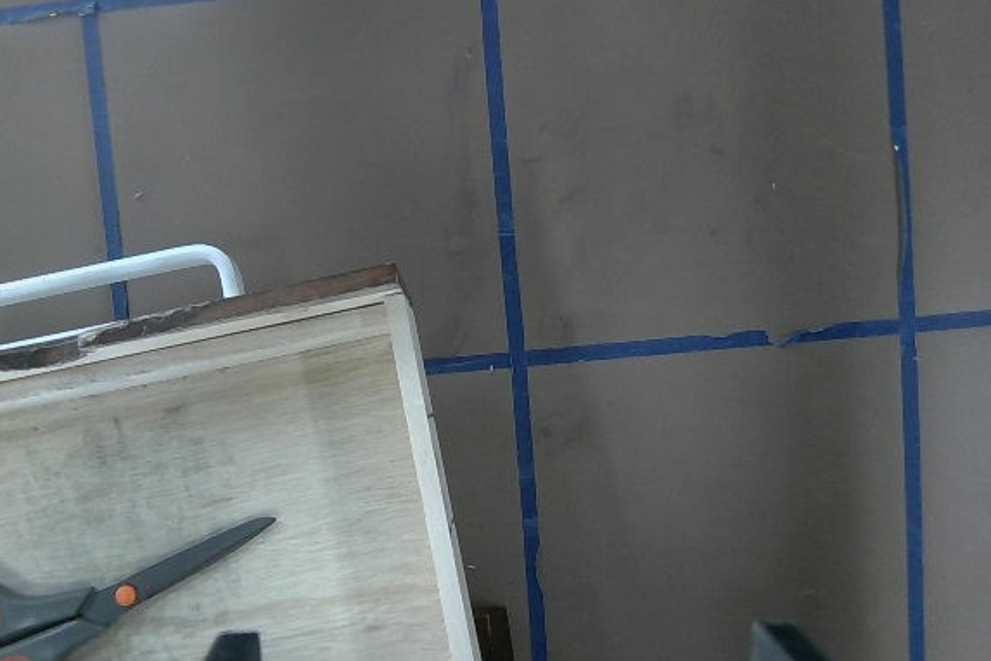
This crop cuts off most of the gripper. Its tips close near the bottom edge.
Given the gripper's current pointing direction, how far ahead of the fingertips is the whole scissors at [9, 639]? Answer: 21.3 cm
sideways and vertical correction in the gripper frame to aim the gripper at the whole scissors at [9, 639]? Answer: left by 22.2 cm, down by 10.4 cm
